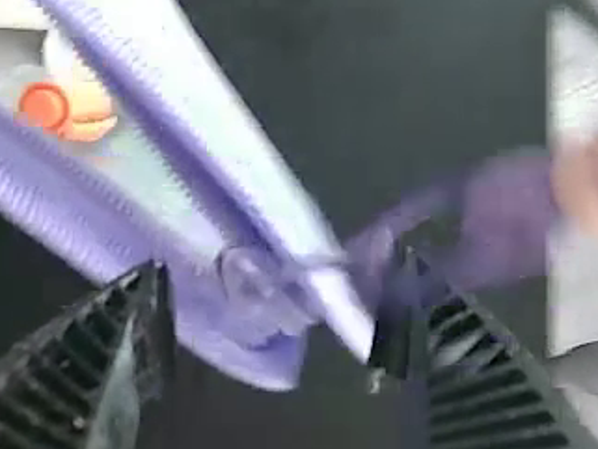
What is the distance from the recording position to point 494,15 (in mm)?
533

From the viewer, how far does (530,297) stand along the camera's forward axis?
1.807 feet

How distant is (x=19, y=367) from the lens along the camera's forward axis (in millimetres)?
110

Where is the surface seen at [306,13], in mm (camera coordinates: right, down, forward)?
(4, -104, 413)

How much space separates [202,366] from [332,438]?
0.091 metres

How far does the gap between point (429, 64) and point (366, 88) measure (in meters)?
0.059

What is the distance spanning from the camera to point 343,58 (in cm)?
43.2

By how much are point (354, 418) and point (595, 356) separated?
421mm

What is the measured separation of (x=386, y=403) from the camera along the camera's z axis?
0.450 m

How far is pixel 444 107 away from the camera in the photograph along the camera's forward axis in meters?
0.494

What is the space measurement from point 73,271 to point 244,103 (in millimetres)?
116

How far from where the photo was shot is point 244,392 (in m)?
0.380

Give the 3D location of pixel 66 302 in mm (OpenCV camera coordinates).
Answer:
(-88, 30, 316)

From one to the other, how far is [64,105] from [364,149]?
19.0cm

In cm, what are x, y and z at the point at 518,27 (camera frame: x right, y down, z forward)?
(14.2, -12.8, 55.2)

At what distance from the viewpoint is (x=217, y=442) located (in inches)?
14.54

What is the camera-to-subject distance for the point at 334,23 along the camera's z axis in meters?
0.428

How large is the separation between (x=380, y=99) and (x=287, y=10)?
0.079 meters
